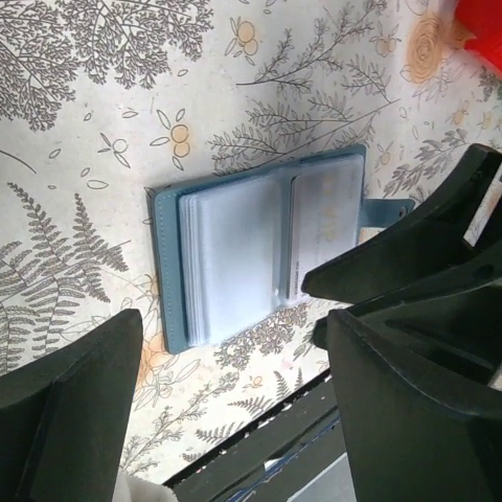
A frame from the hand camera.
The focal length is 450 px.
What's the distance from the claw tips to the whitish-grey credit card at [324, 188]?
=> About 6 inches
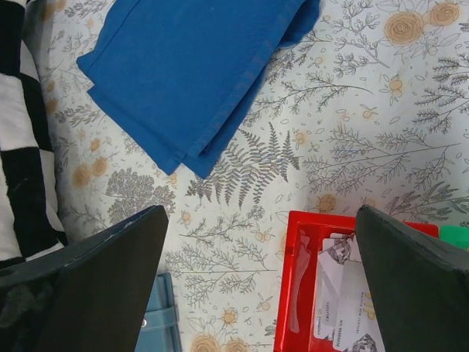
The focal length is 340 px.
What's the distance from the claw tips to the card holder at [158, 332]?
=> About 13 inches
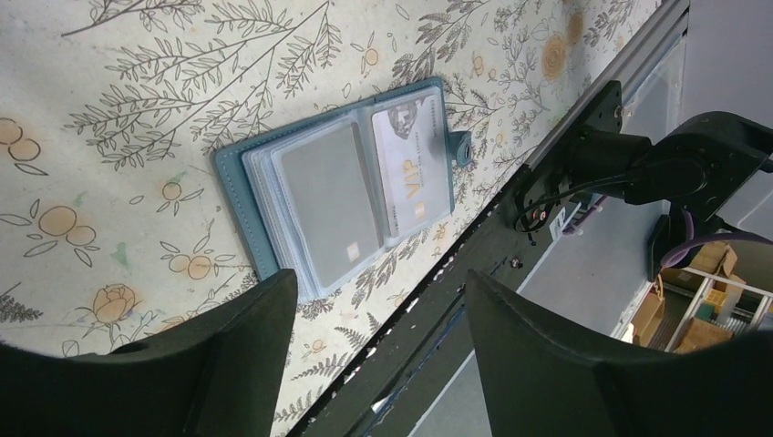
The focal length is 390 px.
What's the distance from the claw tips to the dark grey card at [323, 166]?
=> About 3 inches
